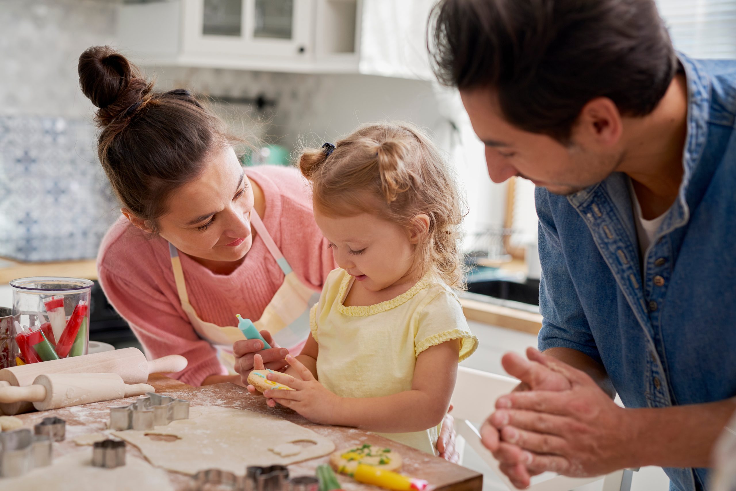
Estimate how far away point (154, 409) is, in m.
0.919
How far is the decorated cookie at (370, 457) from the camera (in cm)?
80.4
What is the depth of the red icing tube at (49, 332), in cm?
114.5
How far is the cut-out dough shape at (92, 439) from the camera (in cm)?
85.7
